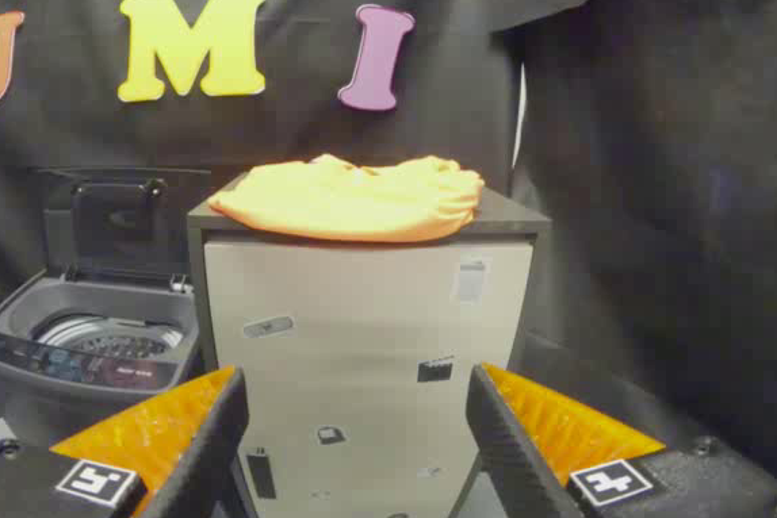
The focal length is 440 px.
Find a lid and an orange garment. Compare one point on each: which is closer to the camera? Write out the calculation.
Lid: pixel (114, 206), depth: about 68.0 cm
Orange garment: pixel (325, 199), depth: about 46.1 cm
Compare the depths: 46.1 < 68.0
Answer: orange garment
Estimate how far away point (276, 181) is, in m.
0.519
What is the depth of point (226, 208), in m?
0.409
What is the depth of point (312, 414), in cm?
44.3
